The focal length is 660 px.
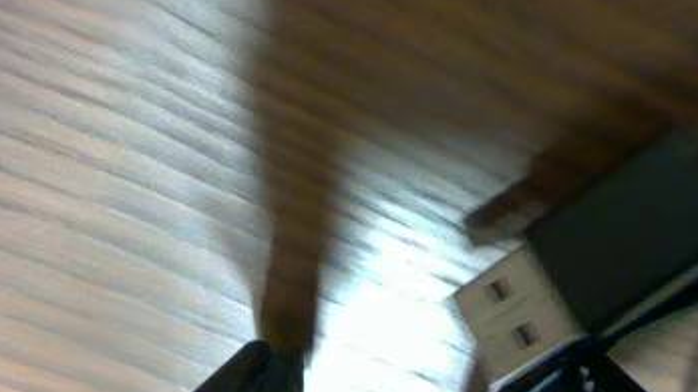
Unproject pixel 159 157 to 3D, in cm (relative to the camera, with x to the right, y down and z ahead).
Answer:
(-2.3, -0.5, 8.5)

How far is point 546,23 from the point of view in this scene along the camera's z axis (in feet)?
0.222

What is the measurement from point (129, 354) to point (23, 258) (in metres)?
0.021

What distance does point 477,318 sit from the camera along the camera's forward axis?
0.279 feet

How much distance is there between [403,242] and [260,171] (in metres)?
0.021

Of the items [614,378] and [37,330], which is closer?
[614,378]

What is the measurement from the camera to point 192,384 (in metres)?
0.108

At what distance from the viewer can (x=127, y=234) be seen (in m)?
0.093

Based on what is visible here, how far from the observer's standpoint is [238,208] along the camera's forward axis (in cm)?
8.7

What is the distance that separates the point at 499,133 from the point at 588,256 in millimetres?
18

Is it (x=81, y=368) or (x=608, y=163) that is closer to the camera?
(x=608, y=163)

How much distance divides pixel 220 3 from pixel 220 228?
31mm

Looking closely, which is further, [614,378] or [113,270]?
[113,270]

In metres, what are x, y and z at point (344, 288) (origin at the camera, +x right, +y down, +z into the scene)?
(0.000, 0.013, 0.092)

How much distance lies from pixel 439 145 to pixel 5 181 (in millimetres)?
58

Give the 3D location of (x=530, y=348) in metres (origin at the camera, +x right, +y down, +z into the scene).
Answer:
(0.023, 0.019, 0.080)

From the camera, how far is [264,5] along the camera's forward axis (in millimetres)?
72

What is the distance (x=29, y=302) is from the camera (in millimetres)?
103

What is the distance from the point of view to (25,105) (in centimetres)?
8.4

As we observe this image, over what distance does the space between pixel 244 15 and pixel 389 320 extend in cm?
4.7

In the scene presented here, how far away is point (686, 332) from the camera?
8.8 cm
